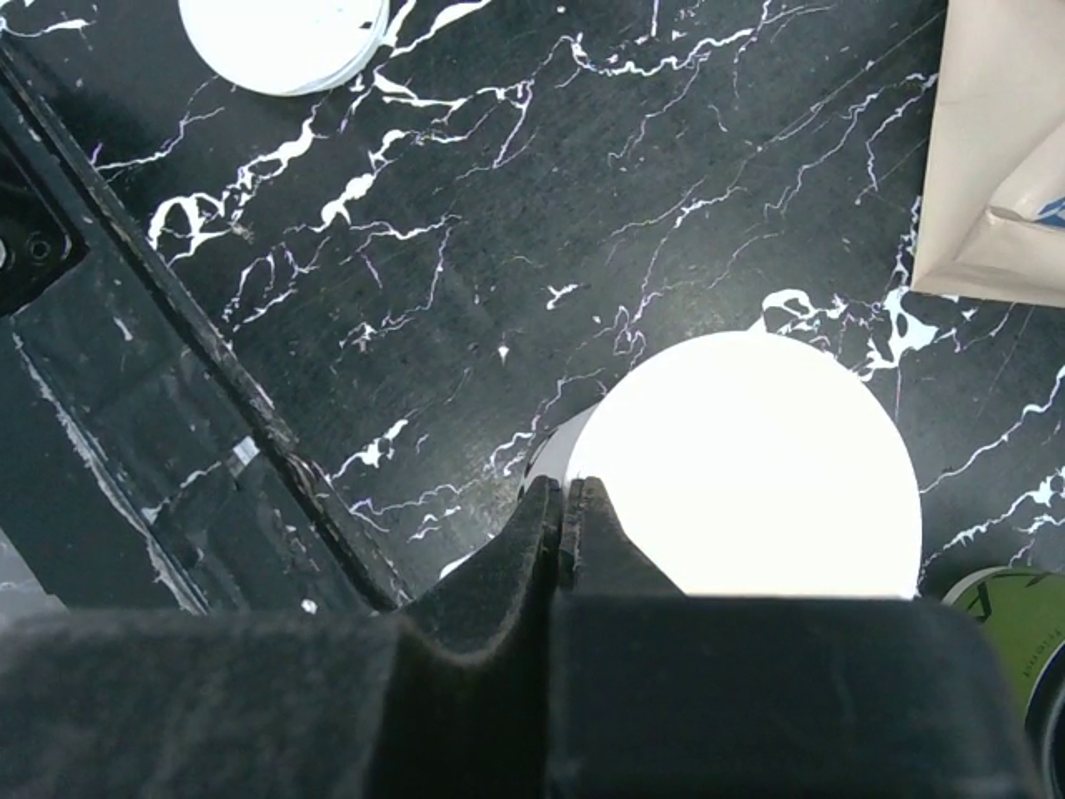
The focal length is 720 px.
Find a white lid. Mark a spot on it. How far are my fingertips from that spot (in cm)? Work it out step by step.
Where the fingertips would meet: pixel (565, 492), depth ≈ 14.9 cm
White lid: pixel (287, 49), depth ≈ 31.3 cm
Ahead = object depth - fingertip depth = 31.3 - 14.9 = 16.4 cm
Right of the fingertips ≈ -13.1 cm
Down from the fingertips ≈ -17.4 cm
Straight-line distance = √(ahead² + right² + down²) = √(16.4² + (-13.1)² + (-17.4)²) = 27.3 cm
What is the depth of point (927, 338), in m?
0.308
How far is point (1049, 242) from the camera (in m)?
0.227
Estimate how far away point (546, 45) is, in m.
0.314
